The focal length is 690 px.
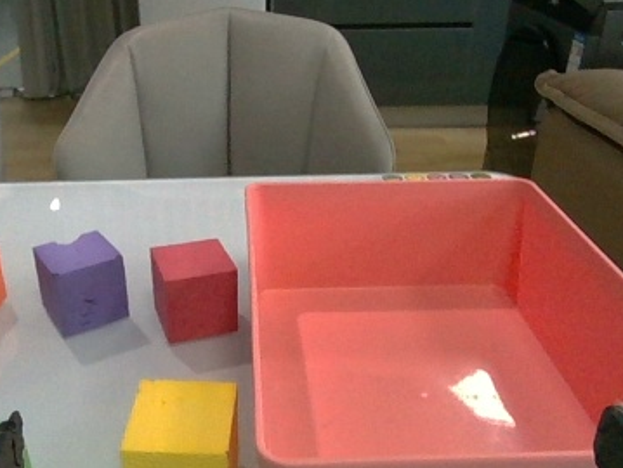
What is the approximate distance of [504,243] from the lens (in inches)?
24.90

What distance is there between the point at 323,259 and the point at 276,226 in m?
0.053

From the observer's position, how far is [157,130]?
1.033 metres

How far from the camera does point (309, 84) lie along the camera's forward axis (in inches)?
40.84

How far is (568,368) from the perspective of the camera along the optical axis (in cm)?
52.9

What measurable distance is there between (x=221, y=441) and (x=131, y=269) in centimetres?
32.6

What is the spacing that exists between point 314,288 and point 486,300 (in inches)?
5.94

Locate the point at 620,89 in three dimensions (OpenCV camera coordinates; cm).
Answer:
(62.3, -29.3, 151.0)

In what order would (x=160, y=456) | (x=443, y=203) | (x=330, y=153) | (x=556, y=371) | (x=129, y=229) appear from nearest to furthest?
1. (x=160, y=456)
2. (x=556, y=371)
3. (x=443, y=203)
4. (x=129, y=229)
5. (x=330, y=153)

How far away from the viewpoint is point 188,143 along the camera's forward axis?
1.051m

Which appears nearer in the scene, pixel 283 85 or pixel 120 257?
pixel 120 257

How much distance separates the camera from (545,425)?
19.32 inches

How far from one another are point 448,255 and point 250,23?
58.0 centimetres

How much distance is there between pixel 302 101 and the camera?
1.040 metres

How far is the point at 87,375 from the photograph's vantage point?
51.9cm

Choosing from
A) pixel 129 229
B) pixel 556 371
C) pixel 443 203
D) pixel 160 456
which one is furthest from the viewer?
pixel 129 229

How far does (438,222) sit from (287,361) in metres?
0.184

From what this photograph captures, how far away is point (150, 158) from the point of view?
104.0 cm

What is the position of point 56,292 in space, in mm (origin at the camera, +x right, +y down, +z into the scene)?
(-207, 47, 539)

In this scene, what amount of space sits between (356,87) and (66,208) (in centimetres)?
45.9

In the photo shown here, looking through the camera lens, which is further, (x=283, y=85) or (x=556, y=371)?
(x=283, y=85)

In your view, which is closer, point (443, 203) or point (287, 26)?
point (443, 203)

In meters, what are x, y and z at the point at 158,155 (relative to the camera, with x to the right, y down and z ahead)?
(-0.233, -0.120, 1.042)
